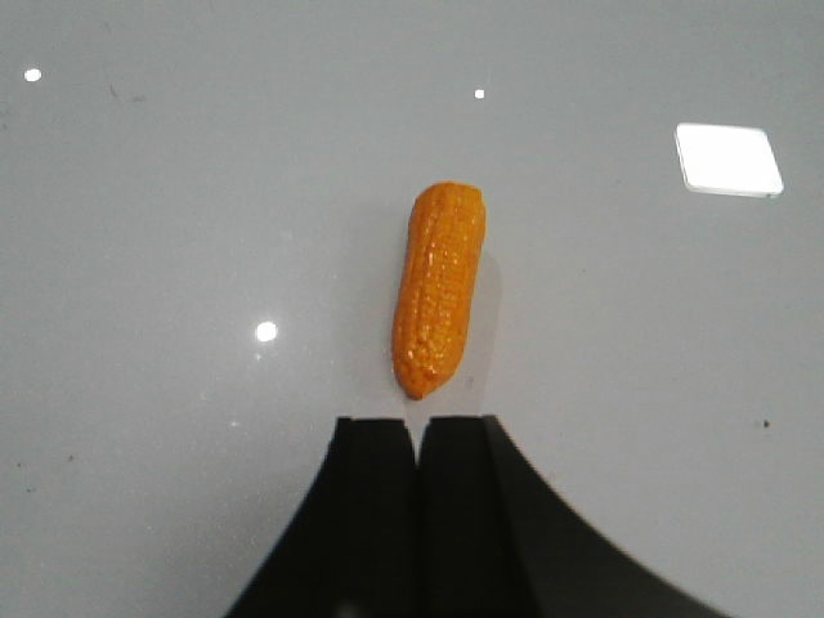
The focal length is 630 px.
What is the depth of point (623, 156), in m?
0.445
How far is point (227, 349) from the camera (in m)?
0.345
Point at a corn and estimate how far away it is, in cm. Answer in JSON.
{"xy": [447, 222], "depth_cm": 34.6}
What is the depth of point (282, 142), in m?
0.443
